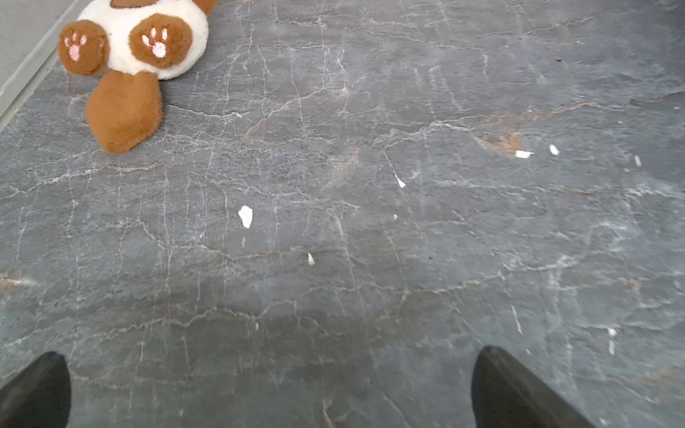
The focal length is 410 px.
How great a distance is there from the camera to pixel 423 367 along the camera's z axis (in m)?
0.160

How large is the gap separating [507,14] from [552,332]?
0.581 ft

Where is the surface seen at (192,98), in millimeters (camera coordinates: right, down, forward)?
(-85, -61, 215)

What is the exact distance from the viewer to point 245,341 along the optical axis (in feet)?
0.519

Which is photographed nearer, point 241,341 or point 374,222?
point 241,341

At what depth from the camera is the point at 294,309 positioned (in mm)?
166

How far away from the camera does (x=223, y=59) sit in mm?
231

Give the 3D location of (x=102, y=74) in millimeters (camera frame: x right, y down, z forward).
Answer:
(-133, -72, 201)

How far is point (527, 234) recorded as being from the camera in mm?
187

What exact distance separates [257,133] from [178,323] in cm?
9.3

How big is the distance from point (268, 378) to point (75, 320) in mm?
81

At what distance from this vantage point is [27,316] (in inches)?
6.13

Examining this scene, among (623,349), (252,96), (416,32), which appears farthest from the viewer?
(416,32)

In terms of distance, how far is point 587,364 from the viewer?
16.5cm

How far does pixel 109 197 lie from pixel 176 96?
0.066m

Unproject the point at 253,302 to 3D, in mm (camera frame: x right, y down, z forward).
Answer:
(-36, 32, 165)

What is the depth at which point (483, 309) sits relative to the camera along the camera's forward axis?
0.560ft

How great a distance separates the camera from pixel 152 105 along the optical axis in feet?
0.640

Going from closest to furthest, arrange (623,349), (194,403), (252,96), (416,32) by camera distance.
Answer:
(194,403) → (623,349) → (252,96) → (416,32)

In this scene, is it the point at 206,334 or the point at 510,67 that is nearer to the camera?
the point at 206,334

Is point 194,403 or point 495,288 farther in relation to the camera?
point 495,288

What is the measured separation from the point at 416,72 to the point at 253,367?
16.3cm

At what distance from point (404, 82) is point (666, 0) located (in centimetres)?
17.0
